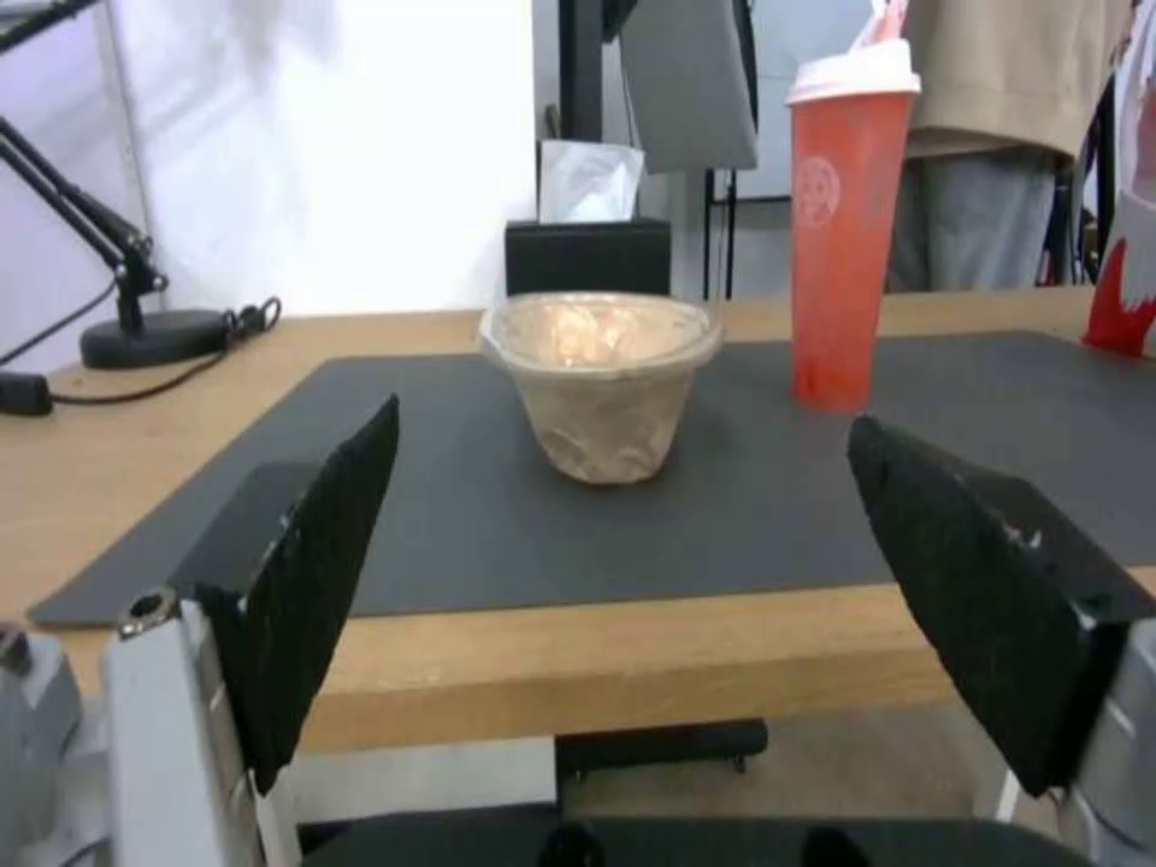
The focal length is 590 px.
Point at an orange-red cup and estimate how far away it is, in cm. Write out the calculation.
Position in the image: (847, 242)
Edges: (793, 213), (891, 229)
Apparent size = √((891 − 793)² + (229 − 213)²) = 99 px
Physical size ≈ 6.7 cm
Distance = focal length × physical size / apparent size = 590 × 6.7 / 99 = 39.9 cm
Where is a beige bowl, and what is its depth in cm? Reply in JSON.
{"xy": [597, 388], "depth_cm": 28.3}
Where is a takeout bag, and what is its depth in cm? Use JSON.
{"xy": [1125, 290], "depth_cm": 53.5}
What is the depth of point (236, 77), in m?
0.766
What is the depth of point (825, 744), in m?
1.285
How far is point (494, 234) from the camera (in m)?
0.825
